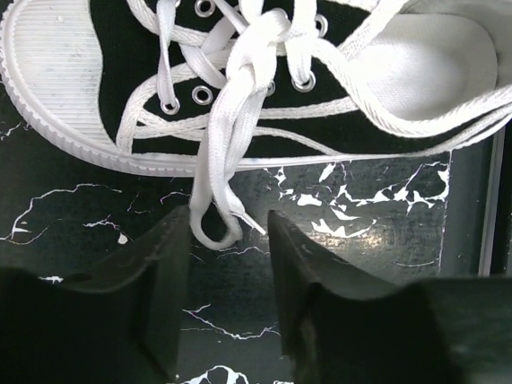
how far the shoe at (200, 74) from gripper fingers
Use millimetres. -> 61 millimetres.
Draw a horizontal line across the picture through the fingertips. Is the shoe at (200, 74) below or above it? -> Above.
